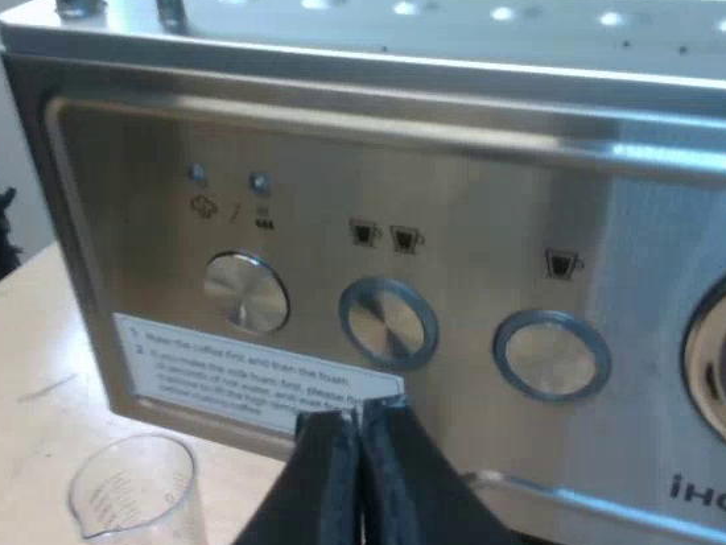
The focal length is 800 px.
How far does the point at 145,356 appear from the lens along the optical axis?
0.605ft

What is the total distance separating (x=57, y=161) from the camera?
16.2cm

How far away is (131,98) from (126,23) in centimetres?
1.4

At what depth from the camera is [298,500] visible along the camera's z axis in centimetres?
8.7

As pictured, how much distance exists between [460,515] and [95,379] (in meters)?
0.520

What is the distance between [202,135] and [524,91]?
5.8cm

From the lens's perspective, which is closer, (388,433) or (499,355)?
(388,433)

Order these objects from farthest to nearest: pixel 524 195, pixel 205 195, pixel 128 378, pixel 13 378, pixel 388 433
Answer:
pixel 13 378
pixel 128 378
pixel 205 195
pixel 524 195
pixel 388 433

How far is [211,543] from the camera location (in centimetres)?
43.9

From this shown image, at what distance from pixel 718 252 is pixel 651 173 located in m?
0.016

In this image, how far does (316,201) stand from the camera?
14.2 cm

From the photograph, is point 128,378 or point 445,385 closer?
point 445,385

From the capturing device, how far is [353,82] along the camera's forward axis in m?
0.130

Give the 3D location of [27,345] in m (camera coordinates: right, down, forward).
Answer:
(-0.249, 0.054, 0.599)

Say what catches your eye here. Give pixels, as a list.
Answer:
- clear measuring glass (136,506)

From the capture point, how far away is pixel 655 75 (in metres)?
0.115

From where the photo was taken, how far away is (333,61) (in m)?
0.130

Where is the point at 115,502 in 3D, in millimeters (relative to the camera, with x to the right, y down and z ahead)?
(-106, 98, 345)
